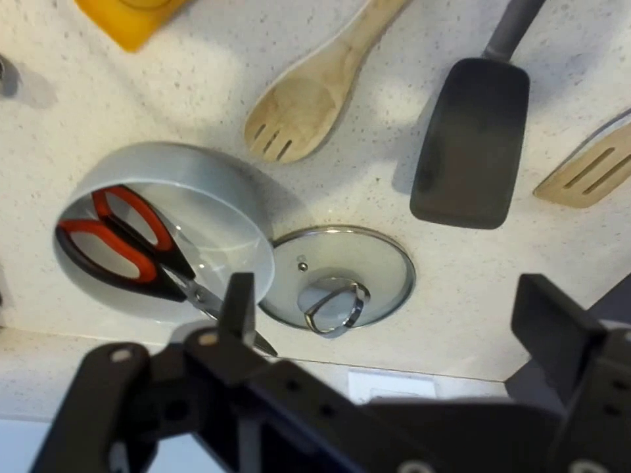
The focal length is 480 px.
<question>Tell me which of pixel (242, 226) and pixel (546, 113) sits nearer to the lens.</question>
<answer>pixel (546, 113)</answer>
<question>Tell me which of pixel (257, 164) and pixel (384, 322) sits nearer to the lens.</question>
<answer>pixel (257, 164)</answer>
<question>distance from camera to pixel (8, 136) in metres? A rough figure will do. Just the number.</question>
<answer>0.37</answer>
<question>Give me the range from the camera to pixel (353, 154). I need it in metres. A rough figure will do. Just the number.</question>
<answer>0.40</answer>
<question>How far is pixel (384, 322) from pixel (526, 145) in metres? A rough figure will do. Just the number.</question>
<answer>0.27</answer>
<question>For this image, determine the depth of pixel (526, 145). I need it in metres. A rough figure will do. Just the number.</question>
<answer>0.40</answer>
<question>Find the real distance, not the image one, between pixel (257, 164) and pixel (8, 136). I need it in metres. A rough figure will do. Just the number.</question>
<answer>0.20</answer>
